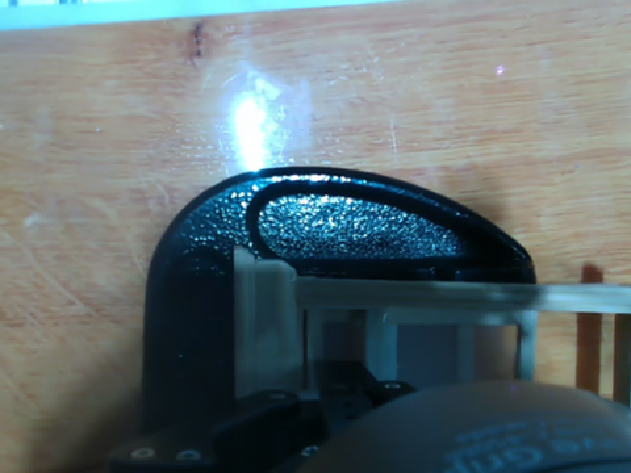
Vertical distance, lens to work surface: 231 mm
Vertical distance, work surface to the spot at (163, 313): 15 mm
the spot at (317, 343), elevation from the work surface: 27 mm
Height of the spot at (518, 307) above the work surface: 32 mm
